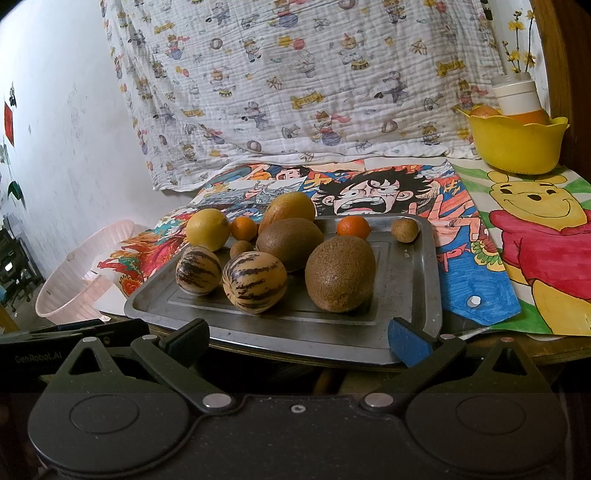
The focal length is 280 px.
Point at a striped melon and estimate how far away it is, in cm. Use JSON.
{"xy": [253, 279], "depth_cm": 20.0}
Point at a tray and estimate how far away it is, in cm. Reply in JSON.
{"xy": [294, 329], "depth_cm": 20.5}
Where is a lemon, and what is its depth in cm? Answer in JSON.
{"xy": [208, 227], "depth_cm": 32.6}
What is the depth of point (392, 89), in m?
0.453
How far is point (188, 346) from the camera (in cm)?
10.1
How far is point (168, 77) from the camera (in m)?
0.580
